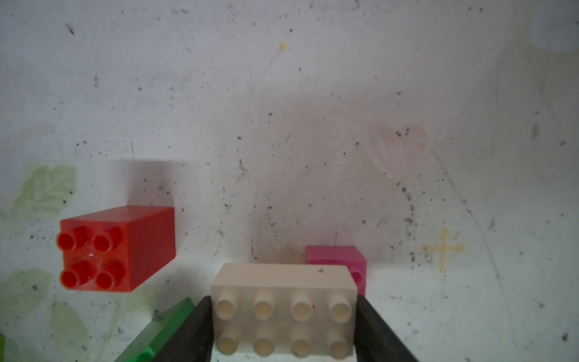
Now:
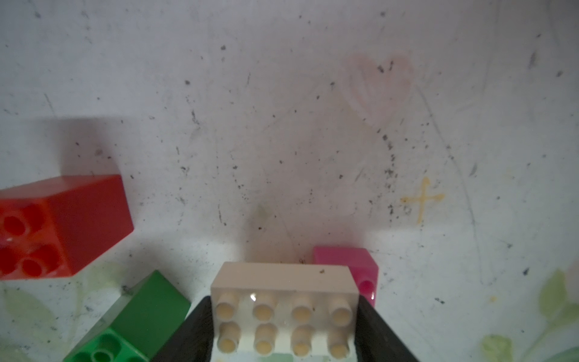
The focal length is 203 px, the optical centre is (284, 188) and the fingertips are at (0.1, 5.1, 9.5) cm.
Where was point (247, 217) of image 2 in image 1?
[276, 253]
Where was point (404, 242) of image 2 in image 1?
[427, 291]
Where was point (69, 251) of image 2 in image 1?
[132, 269]
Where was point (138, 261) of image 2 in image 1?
[173, 287]
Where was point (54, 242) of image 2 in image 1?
[124, 260]
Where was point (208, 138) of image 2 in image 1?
[250, 181]
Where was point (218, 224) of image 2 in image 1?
[249, 257]
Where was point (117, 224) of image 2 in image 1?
[165, 250]
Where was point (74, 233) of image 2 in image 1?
[135, 254]
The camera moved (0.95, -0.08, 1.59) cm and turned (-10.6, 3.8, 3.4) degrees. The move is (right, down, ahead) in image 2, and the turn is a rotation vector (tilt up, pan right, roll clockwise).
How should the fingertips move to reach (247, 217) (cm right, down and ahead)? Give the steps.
Same point in image 1: (276, 253)
Lens distortion: small
Corrected for the turn = (276, 253) rotated by (10.6, -3.8, -3.4) degrees = (266, 214)
Disparity in x = 266 - 247 = 19 px
Pixels from centre = 266 - 284 = -18 px
Depth = (focal length × move right - pixels from centre × move ahead) / disparity = (203 × 0.95 - (-18) × 1.59) / 19 = (192.85 - (-28.62)) / 19 = 221.47 / 19 = 11.7 cm
Right of the camera ≈ -2.1 cm
Down from the camera ≈ 1.5 cm
Offset = (right, down, depth) - fingertips = (-2.1, 1.5, 11.7) - (0.1, 5.1, 9.5) = (-2.2, -3.6, 2.2) cm
Would closing now pinch that exact spot? no
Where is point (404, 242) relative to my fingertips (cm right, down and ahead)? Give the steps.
Same point in image 1: (427, 291)
Lens distortion: small
Corrected for the turn = (427, 291) rotated by (10.6, -3.8, -3.4) degrees = (403, 237)
Disparity in y = 237 - 242 = -5 px, too small to triangulate
Depth ≈ 12.7 cm
Right of the camera ≈ 7.5 cm
Down from the camera ≈ 3.1 cm
Offset = (right, down, depth) - fingertips = (7.5, 3.1, 12.7) - (0.1, 5.1, 9.5) = (7.4, -2.0, 3.2) cm
Would closing now pinch that exact spot? no
